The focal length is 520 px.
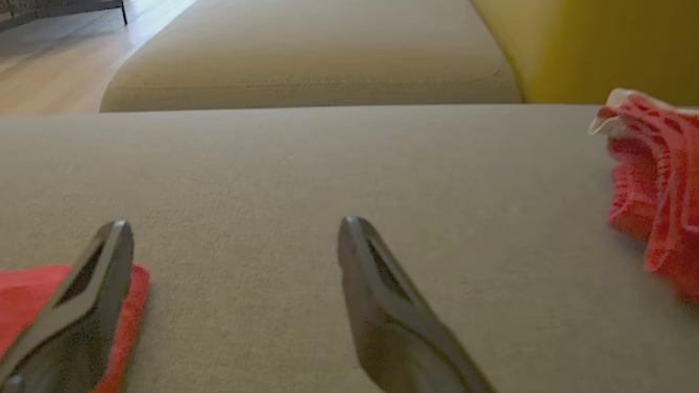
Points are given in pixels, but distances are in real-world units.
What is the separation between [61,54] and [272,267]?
6.756 ft

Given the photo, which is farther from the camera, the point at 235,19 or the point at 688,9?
the point at 235,19

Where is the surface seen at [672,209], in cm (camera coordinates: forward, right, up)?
(25.9, 13.6, -0.4)

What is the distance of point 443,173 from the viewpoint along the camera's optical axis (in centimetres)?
35.1

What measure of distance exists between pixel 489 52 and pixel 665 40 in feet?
0.607

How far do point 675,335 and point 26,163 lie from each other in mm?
412

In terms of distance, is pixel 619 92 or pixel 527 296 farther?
pixel 619 92

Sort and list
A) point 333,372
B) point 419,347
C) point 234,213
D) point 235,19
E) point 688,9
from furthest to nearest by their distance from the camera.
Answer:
point 235,19 > point 688,9 > point 234,213 > point 333,372 > point 419,347

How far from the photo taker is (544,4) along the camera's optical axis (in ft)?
2.099

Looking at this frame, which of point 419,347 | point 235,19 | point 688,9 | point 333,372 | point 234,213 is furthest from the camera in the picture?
point 235,19

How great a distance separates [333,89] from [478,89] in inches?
6.72

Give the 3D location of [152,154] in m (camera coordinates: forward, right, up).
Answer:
(0.374, -0.147, 0.030)

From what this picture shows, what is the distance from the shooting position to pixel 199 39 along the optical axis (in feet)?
2.418

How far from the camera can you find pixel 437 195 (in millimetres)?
330

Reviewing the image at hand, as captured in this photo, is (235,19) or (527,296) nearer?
(527,296)

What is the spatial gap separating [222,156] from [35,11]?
2565mm

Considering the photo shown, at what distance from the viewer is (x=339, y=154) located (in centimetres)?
37.1

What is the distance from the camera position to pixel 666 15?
21.88 inches

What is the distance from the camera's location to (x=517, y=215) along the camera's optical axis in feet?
1.038

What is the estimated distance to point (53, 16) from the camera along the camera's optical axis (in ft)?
7.844

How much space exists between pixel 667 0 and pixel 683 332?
1.360 feet

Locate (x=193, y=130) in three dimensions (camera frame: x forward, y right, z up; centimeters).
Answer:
(41.3, -12.7, 5.3)

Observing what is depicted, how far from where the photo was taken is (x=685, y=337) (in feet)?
0.822
